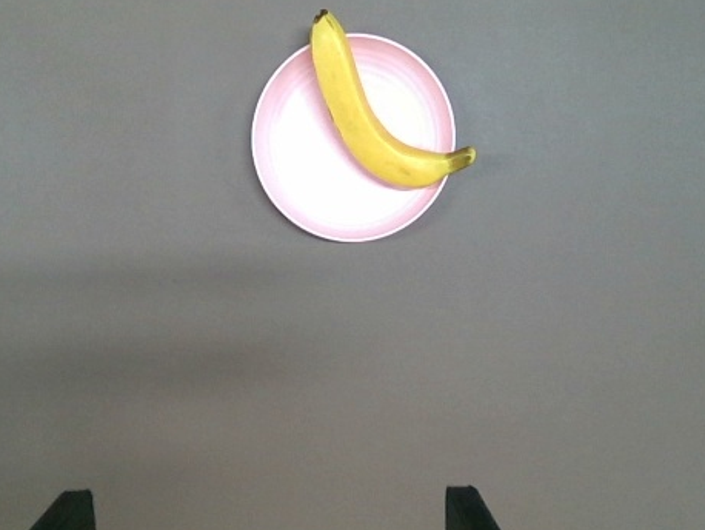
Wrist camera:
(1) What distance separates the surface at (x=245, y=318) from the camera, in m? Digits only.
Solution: 0.620
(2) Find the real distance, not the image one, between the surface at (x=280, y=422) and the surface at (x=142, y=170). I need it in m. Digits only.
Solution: 0.303
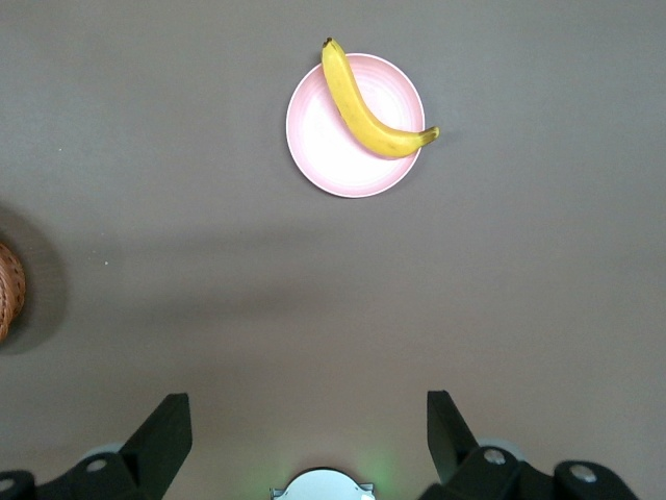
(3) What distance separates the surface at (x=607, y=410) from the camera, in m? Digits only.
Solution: 0.698
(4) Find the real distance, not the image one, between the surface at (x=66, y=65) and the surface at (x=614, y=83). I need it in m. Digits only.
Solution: 0.789
